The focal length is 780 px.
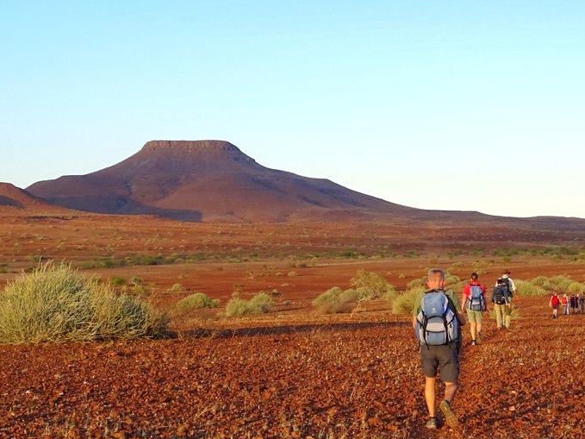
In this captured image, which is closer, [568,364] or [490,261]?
[568,364]

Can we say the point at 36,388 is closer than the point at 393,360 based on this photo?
Yes

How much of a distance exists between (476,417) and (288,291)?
28381 mm

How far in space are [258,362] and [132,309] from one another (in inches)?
121

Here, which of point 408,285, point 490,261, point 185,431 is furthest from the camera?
point 490,261

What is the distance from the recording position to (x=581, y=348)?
13.2 meters

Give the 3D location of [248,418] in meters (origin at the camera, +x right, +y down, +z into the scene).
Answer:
(-0.44, 1.97, 7.70)

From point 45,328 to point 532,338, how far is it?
29.3ft

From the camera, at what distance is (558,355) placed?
480 inches

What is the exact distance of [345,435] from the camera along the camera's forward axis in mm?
6990

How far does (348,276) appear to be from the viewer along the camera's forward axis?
45927mm

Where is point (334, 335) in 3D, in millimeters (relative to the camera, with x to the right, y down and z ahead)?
(809, 2217, 14931)

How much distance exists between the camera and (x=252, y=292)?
115 ft

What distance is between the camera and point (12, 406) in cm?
806

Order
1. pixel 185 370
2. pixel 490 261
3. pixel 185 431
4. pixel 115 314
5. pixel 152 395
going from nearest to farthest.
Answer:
pixel 185 431 → pixel 152 395 → pixel 185 370 → pixel 115 314 → pixel 490 261

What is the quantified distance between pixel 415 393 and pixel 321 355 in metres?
2.89

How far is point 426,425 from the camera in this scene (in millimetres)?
7638

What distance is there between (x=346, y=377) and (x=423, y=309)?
8.98 ft

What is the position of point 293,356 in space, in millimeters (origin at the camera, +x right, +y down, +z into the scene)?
(12, 2066, 11740)

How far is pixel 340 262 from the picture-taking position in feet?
209

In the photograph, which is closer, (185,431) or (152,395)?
(185,431)

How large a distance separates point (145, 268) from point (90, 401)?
47151 mm

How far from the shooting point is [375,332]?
15.9m
